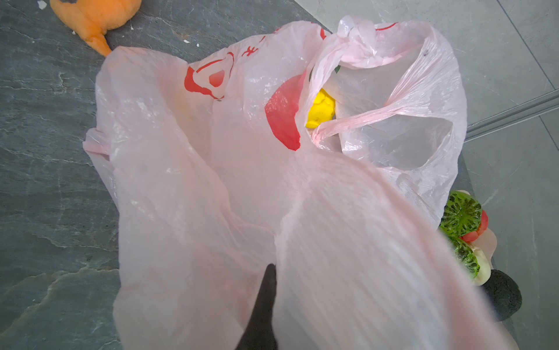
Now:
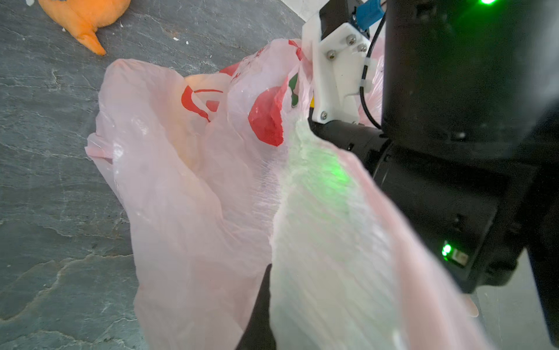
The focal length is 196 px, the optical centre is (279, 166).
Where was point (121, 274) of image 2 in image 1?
[115, 290]
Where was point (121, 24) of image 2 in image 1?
[132, 27]
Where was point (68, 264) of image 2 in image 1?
[60, 278]
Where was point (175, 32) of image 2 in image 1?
[186, 34]
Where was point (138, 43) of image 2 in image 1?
[147, 45]
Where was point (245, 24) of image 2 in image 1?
[258, 26]
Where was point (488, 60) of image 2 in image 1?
moved
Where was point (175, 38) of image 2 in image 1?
[186, 41]
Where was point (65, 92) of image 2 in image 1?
[70, 95]
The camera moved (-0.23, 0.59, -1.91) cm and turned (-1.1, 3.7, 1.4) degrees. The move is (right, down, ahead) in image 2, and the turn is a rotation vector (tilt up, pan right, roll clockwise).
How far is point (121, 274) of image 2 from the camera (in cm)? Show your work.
Same point in image 1: (115, 290)
Lens distortion: small, but non-square pixels can throw off triangulation
Estimated depth: about 16.8 cm
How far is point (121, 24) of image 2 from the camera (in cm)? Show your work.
Same point in image 1: (132, 27)
Lens distortion: small, but non-square pixels can throw off triangulation
Estimated depth: about 23.6 cm
